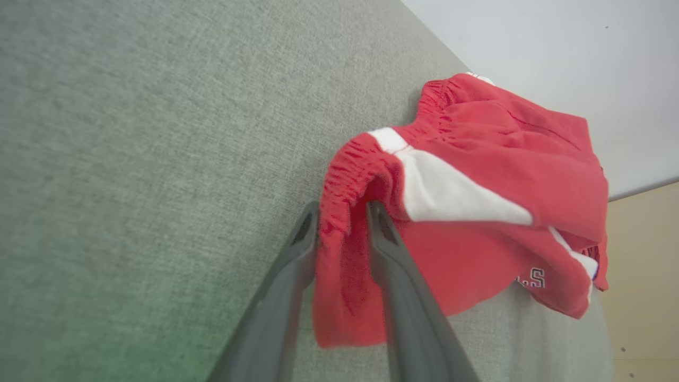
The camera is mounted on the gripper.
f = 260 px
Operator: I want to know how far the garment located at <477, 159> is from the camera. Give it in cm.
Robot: Approximately 10.0 centimetres.
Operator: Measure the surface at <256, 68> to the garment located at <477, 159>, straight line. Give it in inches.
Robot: My estimate is 4.2 inches.
